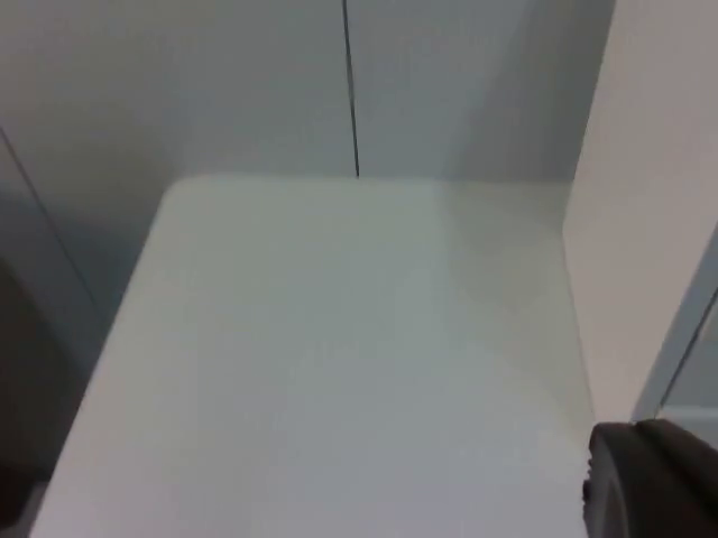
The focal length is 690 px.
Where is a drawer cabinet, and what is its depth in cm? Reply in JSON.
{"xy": [645, 202], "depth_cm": 44.7}
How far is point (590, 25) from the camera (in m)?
0.614
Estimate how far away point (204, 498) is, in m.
0.533
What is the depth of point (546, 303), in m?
0.644
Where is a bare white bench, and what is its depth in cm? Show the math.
Position in the image: (338, 371)
Edges: (101, 357), (581, 357)
Apparent size = 581 − 101 = 480 px
Actual size ≈ 42.7 cm
Distance from the camera = focal length × actual size / apparent size = 690 × 42.7 / 480 = 61.4 cm
